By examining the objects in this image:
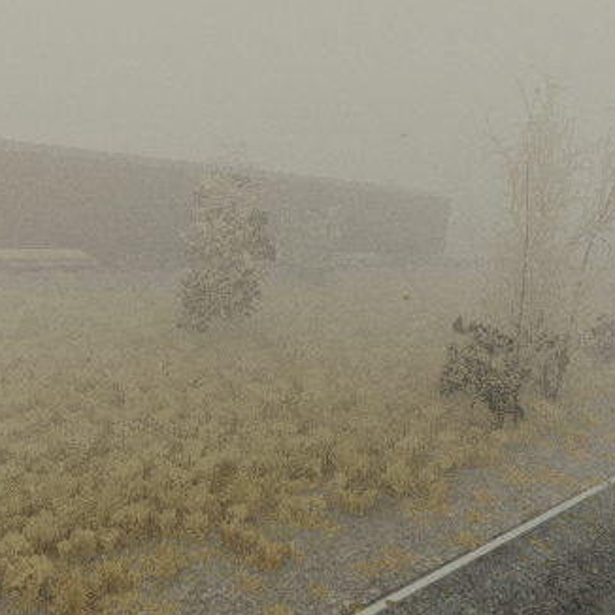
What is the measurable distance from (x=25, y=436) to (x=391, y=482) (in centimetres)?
765

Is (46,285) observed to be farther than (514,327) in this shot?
Yes

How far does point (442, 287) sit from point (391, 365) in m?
15.1

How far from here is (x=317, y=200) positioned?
105ft

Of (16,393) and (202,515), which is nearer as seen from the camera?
(202,515)

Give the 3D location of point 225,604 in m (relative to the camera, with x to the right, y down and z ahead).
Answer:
(-1.09, 4.31, 9.95)

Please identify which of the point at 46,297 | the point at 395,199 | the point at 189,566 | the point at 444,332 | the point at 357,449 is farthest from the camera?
the point at 395,199

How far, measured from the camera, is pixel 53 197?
24584 mm

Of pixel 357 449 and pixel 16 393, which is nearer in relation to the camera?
pixel 357 449

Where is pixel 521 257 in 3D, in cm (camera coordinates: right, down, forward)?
(692, -162, 1854)

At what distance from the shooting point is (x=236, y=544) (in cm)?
1132

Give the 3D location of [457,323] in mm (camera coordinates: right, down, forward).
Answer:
(4612, 435, 17994)

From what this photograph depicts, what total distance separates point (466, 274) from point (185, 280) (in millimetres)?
22512

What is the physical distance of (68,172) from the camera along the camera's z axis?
968 inches

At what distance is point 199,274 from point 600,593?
15012 millimetres

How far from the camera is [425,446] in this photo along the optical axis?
47.9 ft

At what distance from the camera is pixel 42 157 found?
2375 cm

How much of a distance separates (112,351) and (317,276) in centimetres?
1582

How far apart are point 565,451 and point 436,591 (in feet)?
24.4

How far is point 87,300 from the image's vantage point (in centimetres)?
2413

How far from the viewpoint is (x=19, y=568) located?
9973 mm

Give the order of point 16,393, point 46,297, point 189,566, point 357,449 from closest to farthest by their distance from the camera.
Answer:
point 189,566 < point 357,449 < point 16,393 < point 46,297
